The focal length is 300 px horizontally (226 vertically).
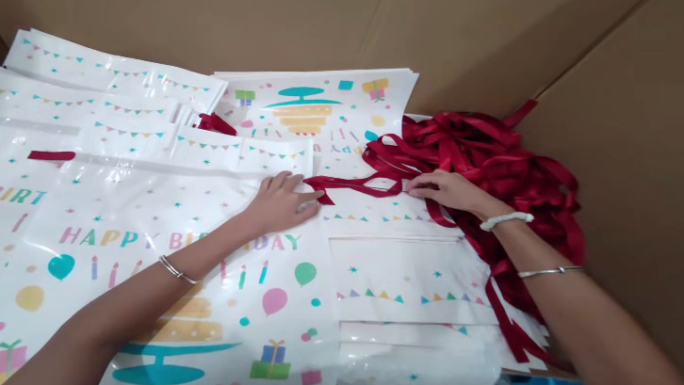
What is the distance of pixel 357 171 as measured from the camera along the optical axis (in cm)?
57.2

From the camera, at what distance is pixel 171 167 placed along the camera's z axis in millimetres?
430

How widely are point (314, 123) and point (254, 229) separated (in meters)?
0.386

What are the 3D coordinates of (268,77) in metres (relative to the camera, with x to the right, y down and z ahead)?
(-0.149, -0.314, 0.575)

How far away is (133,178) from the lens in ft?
1.298

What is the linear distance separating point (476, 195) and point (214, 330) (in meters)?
0.418

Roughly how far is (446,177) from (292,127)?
13.06 inches

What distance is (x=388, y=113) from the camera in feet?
2.203

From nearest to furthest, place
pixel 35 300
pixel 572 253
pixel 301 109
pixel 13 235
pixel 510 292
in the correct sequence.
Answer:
1. pixel 35 300
2. pixel 13 235
3. pixel 510 292
4. pixel 572 253
5. pixel 301 109

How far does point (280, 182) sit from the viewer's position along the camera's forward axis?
17.68 inches

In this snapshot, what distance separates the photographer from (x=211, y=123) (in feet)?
1.669

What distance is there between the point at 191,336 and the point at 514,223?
0.428m

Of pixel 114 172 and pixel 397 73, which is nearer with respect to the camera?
pixel 114 172

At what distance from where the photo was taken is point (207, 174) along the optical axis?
44.9 centimetres

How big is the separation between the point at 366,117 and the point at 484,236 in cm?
37.3

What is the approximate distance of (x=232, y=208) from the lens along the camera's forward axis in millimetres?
420

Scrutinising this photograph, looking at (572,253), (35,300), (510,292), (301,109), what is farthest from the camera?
(301,109)

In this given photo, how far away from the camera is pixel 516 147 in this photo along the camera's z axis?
2.142 feet

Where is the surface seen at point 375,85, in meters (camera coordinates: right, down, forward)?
(0.060, -0.285, 0.612)

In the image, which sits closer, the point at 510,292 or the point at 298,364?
the point at 298,364

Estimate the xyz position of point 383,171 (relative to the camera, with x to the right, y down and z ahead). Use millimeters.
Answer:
(71, -53, 588)

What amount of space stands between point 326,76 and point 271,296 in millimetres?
533
